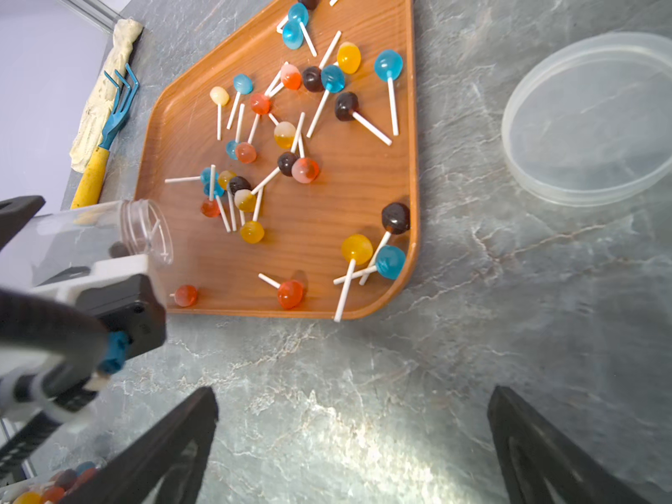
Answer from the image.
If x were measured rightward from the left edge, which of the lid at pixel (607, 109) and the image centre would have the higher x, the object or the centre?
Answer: The object.
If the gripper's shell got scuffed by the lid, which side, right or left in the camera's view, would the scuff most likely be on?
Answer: Right.
